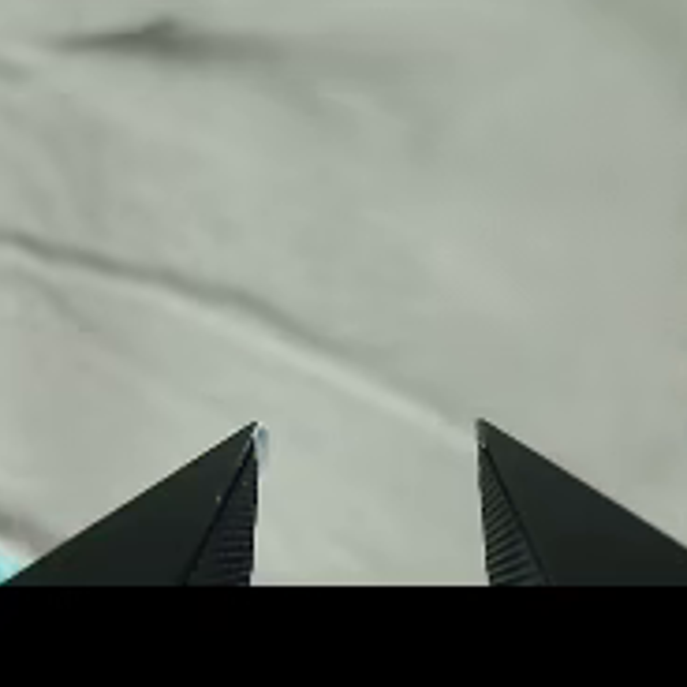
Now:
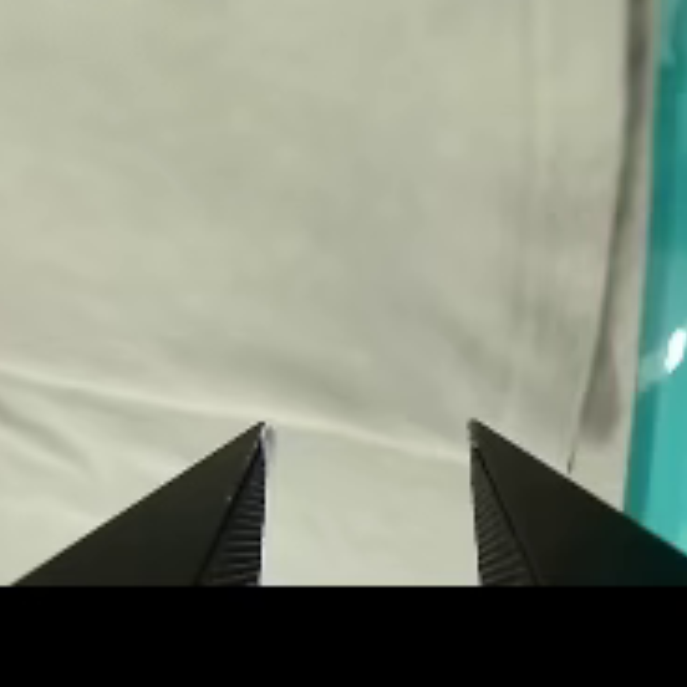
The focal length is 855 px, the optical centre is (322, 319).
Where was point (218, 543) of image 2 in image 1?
on the gripper
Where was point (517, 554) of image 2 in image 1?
on the gripper
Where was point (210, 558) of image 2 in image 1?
on the gripper
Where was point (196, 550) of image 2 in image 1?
on the gripper
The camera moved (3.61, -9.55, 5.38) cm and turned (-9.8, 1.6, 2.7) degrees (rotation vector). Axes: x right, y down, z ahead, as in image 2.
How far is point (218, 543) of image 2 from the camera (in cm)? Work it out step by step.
Same point in image 1: it moves with the camera, so can't triangulate
Depth by eye ≈ 12.5 cm
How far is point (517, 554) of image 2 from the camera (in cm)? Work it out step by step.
Same point in image 1: it moves with the camera, so can't triangulate
Depth by eye ≈ 13.6 cm
